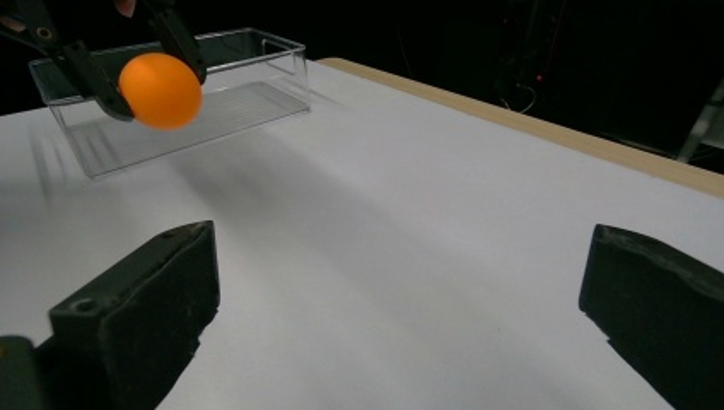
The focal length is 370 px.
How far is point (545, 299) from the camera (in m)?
0.225
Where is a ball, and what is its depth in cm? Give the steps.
Location: (159, 89)
Opposite edges: (160, 53), (160, 128)
Span in pixels = 128 − 53 = 75 px
Physical span ≈ 3.9 cm
Depth = focal length × physical span / span in pixels = 370 × 3.9 / 75 = 19.2 cm
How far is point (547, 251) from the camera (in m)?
0.258
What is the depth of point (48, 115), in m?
0.494
